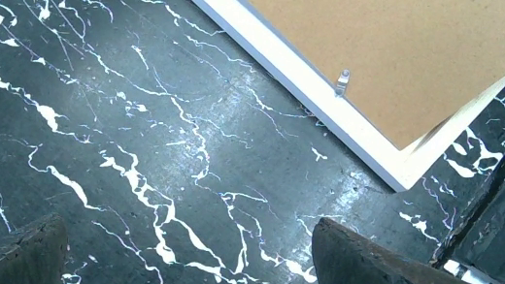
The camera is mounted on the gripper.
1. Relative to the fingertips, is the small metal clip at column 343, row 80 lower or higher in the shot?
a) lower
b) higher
b
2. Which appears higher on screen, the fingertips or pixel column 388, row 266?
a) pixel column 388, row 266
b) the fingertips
b
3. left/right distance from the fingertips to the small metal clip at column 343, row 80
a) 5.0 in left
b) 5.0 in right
b
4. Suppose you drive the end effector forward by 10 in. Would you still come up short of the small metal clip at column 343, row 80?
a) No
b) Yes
a
